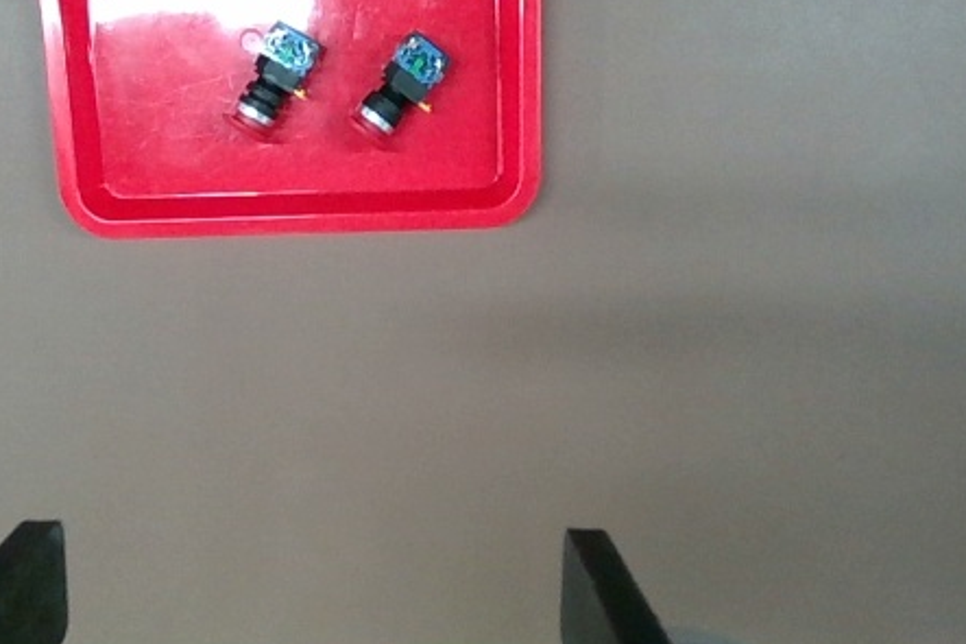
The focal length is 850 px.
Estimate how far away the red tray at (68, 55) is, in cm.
56.9
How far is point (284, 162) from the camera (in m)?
0.607
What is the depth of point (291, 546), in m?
0.669
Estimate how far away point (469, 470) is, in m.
0.654
